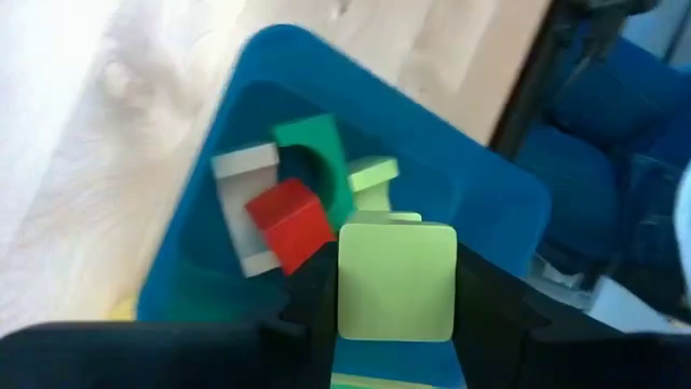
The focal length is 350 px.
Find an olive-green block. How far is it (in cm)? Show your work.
Position in the image: (396, 253)
Endpoints: (395, 339), (398, 220)
Size in pixels = sqrt((398 - 395)**2 + (339 - 220)**2) = 119 px
Actual size ~ 3.0 cm
Distance = focal length * actual size / size in pixels = 350 * 3.0 / 119 = 8.8 cm
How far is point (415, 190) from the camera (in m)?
0.24
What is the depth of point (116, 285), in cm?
17.3
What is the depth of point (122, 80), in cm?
15.7
